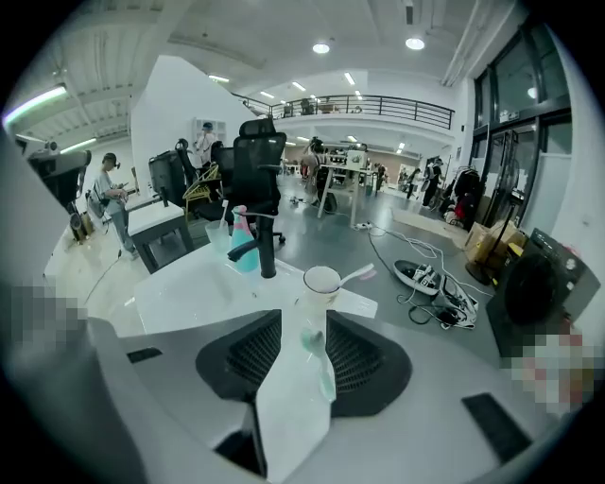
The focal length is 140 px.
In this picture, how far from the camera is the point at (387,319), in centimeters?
roughly 75.6 centimeters
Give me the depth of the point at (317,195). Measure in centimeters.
roughly 233.8 centimeters
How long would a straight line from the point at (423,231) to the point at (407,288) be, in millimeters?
roughly 1667 millimeters
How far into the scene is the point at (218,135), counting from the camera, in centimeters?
roughly 282.7 centimeters
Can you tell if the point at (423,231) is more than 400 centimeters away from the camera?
no
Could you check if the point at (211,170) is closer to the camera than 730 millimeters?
no
